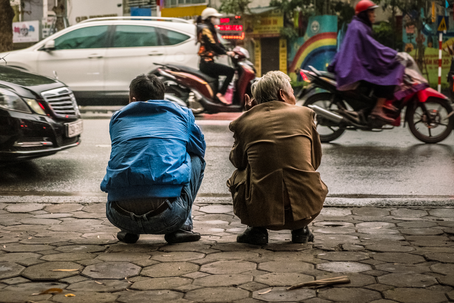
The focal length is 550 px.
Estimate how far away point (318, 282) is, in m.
2.705
